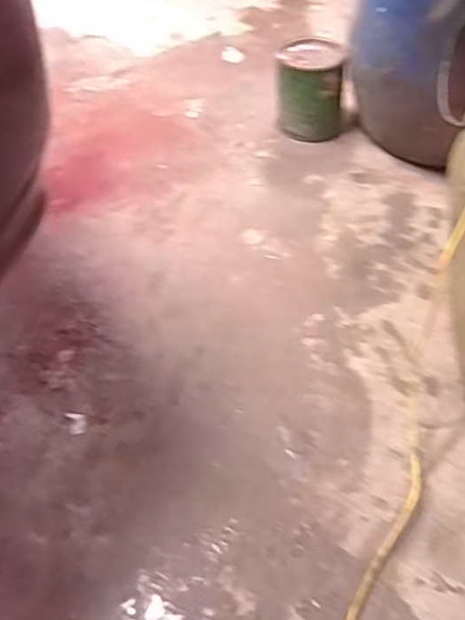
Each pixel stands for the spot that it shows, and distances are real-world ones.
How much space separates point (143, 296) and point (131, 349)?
0.402ft

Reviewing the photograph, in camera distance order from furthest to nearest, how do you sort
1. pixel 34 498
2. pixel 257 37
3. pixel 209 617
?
pixel 257 37
pixel 34 498
pixel 209 617

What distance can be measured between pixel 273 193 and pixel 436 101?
396mm

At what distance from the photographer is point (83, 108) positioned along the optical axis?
1.466m

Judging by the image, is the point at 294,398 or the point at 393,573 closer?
the point at 393,573

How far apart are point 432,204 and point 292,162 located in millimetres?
332

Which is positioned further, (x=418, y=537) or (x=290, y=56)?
(x=290, y=56)

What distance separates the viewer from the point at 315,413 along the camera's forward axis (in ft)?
3.251

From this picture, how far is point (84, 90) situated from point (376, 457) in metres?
1.126

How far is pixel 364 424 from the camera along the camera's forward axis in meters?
0.975

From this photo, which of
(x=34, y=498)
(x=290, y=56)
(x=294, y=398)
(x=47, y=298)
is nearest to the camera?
(x=34, y=498)

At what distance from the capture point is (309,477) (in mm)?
927

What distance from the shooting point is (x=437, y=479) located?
3.018 ft

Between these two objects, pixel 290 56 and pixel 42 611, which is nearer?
pixel 42 611

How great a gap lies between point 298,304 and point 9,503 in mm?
544

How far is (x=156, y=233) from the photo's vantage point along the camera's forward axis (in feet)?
4.064

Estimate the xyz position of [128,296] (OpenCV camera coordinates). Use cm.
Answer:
(-18.5, -3.0, 113.2)

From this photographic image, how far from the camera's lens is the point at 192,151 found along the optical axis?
1.399m

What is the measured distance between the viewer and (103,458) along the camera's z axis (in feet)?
3.112

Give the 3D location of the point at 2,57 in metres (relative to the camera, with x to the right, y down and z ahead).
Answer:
(-0.203, -0.225, 0.534)

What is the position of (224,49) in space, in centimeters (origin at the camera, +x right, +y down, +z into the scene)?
(-2.4, -73.9, 163.9)

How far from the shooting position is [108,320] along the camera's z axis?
1.099m

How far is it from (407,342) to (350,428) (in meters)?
0.202
